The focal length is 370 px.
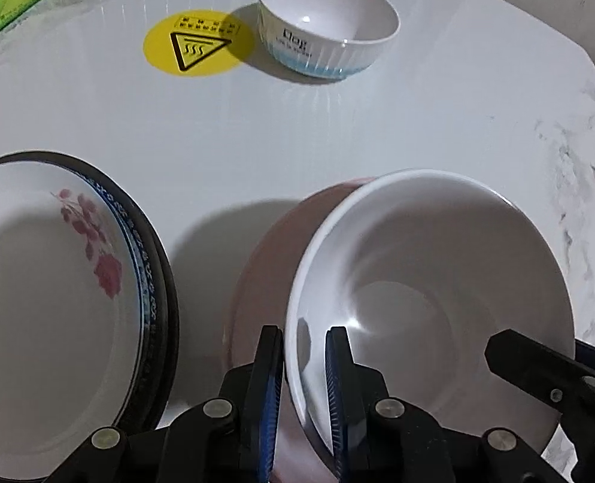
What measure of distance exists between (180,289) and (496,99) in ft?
1.190

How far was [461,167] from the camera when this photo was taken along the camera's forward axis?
0.284 m

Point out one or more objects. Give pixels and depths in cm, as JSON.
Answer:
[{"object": "round marble table", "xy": [428, 124], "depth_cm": 29.5}]

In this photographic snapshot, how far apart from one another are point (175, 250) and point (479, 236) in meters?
0.165

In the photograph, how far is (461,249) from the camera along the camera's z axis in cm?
14.5

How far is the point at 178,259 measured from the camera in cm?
21.0

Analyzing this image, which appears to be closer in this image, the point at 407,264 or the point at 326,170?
the point at 407,264

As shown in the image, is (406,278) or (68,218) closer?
(406,278)

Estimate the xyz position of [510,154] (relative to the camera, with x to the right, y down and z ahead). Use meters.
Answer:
(0.206, -0.085, 0.308)

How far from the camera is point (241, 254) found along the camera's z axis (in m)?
0.219

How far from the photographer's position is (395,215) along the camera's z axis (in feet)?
0.444

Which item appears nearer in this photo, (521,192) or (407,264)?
(407,264)

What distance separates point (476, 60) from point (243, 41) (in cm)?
27.1

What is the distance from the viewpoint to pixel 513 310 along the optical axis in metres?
0.136

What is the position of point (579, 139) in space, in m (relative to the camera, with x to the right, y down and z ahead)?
(0.365, -0.134, 0.362)

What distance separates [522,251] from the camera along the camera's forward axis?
0.129m

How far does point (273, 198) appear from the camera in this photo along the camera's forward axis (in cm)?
23.7

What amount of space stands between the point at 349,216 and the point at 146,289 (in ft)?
0.346
